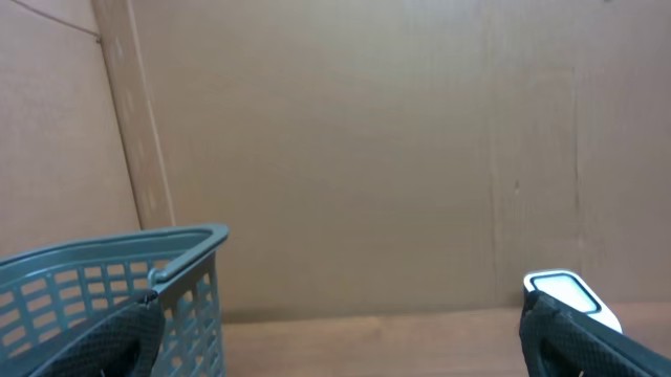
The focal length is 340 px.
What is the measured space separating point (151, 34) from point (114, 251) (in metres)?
0.481

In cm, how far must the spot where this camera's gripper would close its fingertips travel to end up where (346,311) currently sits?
66.5

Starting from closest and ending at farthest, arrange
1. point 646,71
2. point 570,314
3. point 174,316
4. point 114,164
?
point 570,314 < point 174,316 < point 646,71 < point 114,164

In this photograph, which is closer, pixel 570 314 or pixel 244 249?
pixel 570 314

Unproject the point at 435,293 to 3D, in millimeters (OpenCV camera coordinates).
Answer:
(196, 210, 682)

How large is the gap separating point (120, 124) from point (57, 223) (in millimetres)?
254

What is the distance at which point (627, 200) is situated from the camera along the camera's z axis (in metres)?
0.593

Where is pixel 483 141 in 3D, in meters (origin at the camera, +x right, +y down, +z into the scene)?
(0.265, -0.086, 0.615)

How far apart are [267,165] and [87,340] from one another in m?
0.637

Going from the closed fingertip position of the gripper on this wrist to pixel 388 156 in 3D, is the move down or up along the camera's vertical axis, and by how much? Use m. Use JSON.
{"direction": "up", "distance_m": 0.096}

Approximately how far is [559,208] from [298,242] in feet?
1.644

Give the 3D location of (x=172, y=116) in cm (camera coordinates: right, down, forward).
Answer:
(-34.6, -15.2, 71.0)

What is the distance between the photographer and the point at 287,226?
2.328 feet

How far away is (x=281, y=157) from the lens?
0.685 meters

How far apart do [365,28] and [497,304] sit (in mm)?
582

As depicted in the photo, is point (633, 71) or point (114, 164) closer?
point (633, 71)

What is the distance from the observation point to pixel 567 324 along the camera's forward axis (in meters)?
0.073

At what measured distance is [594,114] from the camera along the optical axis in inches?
22.71

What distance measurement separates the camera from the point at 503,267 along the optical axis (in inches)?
25.59

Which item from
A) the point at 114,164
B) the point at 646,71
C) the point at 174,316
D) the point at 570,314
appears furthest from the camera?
the point at 114,164

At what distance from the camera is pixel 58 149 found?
23.37 inches

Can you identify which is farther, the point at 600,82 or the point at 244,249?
the point at 244,249

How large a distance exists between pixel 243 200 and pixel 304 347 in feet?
1.029

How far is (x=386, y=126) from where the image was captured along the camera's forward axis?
0.639m

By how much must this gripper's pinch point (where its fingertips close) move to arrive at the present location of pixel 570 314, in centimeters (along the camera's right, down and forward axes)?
(5.2, -0.6, -2.1)

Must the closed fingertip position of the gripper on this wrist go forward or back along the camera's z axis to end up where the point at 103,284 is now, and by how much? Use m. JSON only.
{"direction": "forward", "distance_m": 0.339}

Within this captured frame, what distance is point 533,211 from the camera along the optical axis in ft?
2.044
